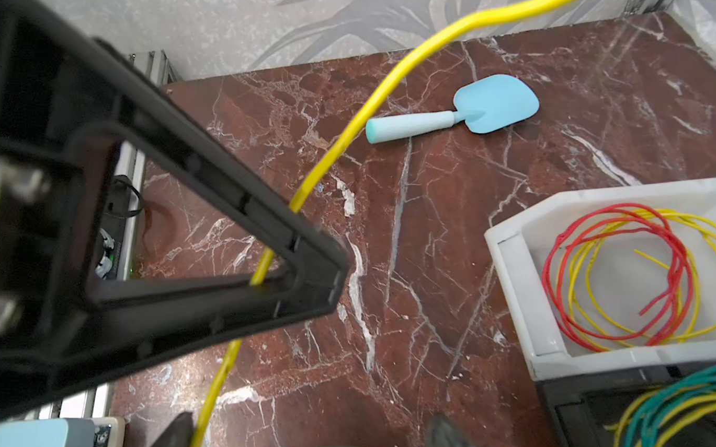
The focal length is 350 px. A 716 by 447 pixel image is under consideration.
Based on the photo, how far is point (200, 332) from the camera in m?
0.074

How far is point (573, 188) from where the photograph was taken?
406mm

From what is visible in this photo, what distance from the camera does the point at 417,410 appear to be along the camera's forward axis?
296 millimetres

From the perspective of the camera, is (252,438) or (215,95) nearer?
(252,438)

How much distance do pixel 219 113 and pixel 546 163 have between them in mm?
390

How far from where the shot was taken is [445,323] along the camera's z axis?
0.331 m

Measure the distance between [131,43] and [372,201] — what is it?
42.4 cm

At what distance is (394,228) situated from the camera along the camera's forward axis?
1.226 ft

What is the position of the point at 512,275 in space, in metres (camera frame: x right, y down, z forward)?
(0.126, 0.042, 0.318)

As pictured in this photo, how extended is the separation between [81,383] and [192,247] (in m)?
0.319

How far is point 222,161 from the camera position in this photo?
0.066 meters

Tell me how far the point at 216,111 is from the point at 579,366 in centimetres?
44.5

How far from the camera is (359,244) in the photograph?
36.3 centimetres

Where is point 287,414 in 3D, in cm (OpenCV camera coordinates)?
(-6.0, 14.9, 28.7)

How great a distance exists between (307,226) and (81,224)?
4.6 cm

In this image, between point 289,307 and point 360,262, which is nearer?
point 289,307

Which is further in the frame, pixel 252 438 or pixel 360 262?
pixel 360 262

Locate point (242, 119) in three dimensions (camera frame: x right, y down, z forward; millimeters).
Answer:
(-151, -125, 437)

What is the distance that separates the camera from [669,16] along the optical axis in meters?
0.543

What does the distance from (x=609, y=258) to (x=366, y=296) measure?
22.2cm

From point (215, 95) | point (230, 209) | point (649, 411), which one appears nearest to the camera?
point (230, 209)

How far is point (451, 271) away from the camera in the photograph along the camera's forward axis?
354mm

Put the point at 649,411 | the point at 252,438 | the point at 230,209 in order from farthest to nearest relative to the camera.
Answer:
the point at 252,438
the point at 649,411
the point at 230,209
